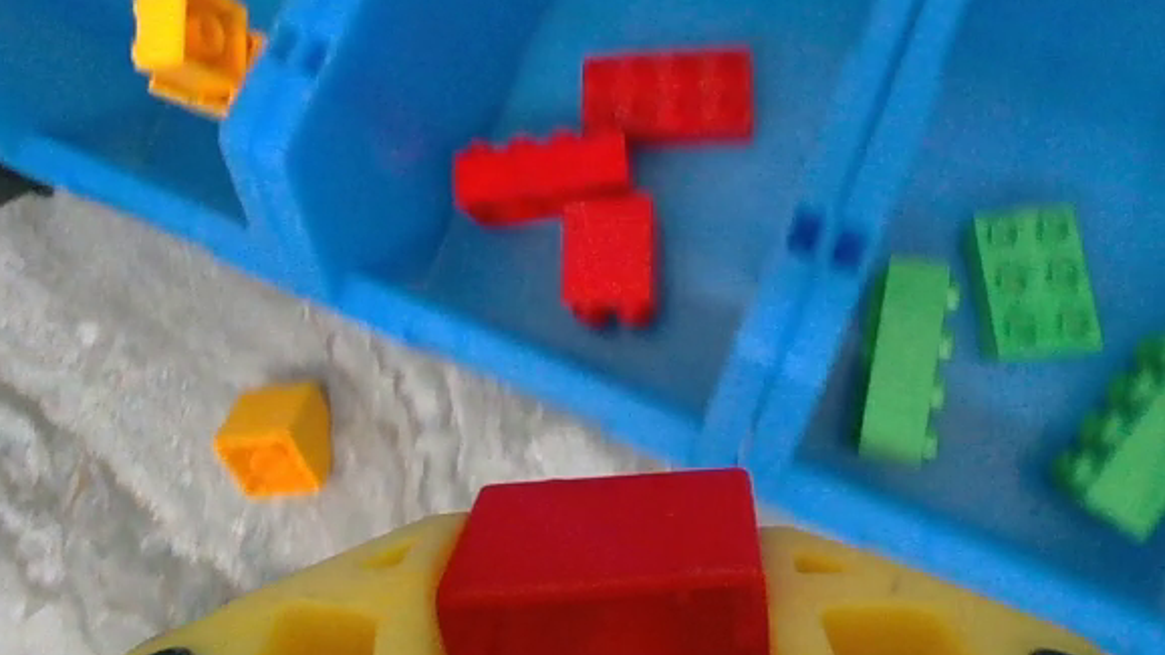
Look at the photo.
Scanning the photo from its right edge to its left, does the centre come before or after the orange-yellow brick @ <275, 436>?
Before
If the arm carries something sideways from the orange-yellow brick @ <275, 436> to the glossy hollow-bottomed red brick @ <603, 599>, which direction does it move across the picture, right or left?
Right
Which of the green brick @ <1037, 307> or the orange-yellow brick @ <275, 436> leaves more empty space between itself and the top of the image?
The orange-yellow brick
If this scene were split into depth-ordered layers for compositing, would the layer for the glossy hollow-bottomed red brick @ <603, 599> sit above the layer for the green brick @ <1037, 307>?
Yes
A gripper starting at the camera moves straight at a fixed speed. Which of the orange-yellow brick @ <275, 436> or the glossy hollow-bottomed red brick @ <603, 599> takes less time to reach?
The glossy hollow-bottomed red brick
